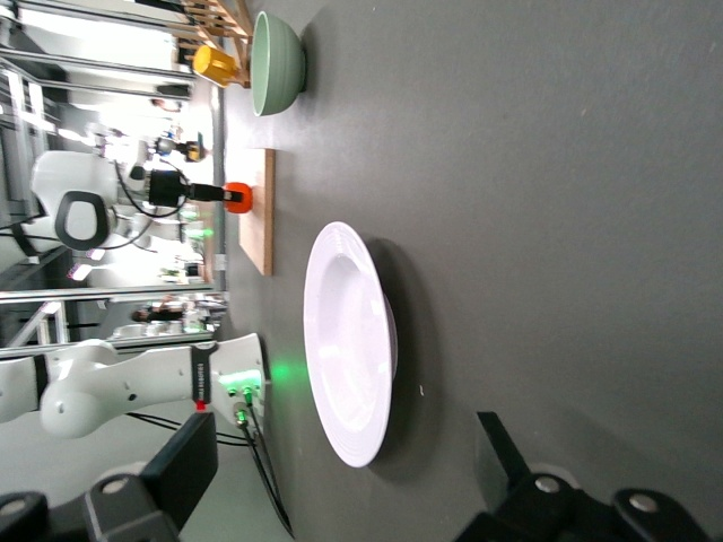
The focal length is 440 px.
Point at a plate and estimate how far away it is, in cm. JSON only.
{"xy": [349, 339], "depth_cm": 44.3}
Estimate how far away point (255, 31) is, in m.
0.617
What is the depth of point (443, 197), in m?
0.301
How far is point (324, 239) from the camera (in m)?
0.431
